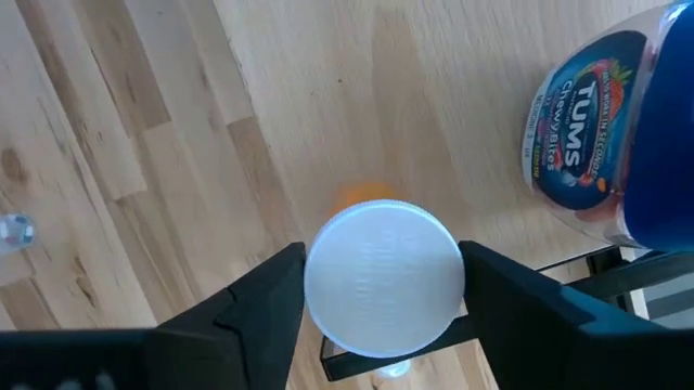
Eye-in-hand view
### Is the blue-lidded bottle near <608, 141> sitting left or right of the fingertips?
right

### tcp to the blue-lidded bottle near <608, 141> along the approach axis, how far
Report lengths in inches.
0.3 in

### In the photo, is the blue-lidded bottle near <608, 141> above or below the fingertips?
above

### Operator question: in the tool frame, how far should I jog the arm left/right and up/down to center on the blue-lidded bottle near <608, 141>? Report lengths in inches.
2.6 in right and 1.3 in up

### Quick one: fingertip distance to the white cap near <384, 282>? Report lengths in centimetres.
1.7 cm

